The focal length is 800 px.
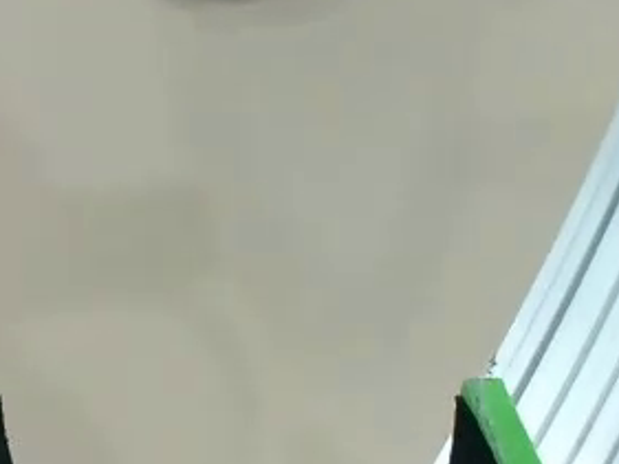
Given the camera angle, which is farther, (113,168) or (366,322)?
(366,322)

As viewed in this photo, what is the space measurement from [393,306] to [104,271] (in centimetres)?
10.5

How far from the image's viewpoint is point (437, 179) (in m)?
0.296

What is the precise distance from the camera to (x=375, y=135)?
0.949 ft

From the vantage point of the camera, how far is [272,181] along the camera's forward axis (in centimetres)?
28.0

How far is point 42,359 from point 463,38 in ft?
0.641

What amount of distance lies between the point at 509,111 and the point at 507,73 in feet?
0.048

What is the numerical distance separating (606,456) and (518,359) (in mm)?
101

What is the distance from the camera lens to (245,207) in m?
0.278

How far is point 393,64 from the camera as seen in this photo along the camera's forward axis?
290mm

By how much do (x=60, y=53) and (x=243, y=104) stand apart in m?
0.067

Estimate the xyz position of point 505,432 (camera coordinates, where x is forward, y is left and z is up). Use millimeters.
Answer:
(125, -32, -33)

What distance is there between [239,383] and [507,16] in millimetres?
175

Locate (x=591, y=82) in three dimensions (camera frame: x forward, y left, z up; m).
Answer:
(0.312, -0.117, 0.060)

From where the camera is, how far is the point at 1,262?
0.844ft

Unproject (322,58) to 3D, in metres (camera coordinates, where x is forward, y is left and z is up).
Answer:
(0.284, -0.005, 0.063)

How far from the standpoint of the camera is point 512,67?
0.993ft

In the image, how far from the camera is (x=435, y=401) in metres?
0.298

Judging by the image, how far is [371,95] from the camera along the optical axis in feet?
0.947
